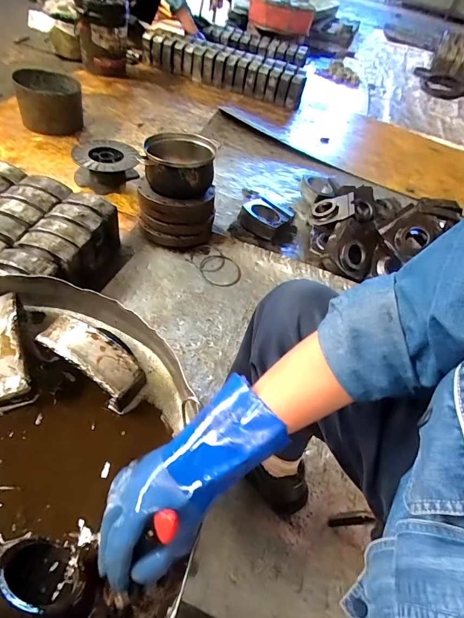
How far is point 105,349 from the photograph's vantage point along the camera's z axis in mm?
522

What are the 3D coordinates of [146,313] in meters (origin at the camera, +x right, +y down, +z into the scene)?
(-0.248, 0.014, 1.063)

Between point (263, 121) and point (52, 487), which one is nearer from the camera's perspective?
point (52, 487)

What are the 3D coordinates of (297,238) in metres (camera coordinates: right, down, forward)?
(0.254, -0.275, 1.455)

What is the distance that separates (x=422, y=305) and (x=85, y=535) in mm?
439

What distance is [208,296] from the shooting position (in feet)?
3.829

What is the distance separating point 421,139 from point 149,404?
2199 millimetres

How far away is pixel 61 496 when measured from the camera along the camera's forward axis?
1.489 ft

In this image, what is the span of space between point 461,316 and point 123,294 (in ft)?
3.149

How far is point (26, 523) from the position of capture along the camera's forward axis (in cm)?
42.9

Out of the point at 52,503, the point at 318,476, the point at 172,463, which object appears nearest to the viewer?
the point at 172,463

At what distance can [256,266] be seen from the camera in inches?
49.93

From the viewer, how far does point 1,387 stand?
485 millimetres

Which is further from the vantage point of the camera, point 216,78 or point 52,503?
point 216,78

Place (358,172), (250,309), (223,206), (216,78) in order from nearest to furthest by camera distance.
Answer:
1. (250,309)
2. (223,206)
3. (358,172)
4. (216,78)

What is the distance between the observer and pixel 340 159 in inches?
79.09

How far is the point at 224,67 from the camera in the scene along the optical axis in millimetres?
2406

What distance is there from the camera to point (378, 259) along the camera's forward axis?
4.339 ft

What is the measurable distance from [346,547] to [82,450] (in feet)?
1.989

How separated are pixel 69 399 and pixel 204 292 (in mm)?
677

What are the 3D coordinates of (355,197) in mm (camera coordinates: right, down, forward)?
(514, -464, 1565)

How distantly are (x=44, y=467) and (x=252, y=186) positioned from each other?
1.442 m

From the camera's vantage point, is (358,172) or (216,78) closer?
(358,172)
